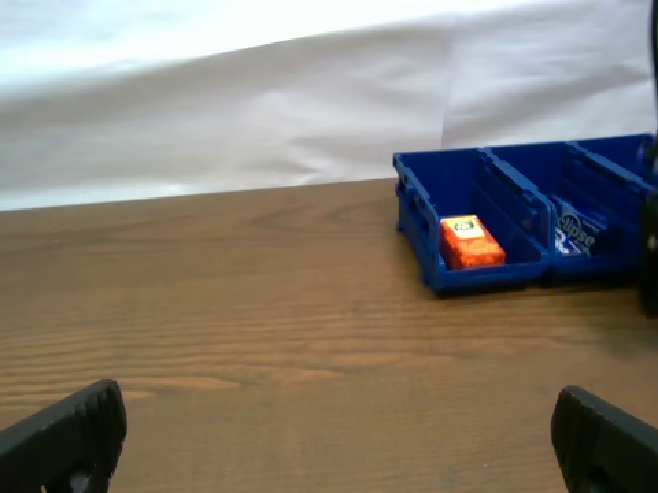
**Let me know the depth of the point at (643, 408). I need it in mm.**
287 millimeters

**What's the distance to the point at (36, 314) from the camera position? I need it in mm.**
406 millimeters

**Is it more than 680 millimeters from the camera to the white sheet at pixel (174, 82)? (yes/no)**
No

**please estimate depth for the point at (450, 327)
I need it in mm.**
363 millimeters

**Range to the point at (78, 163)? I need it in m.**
0.578 meters

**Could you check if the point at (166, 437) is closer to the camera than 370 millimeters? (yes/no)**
Yes

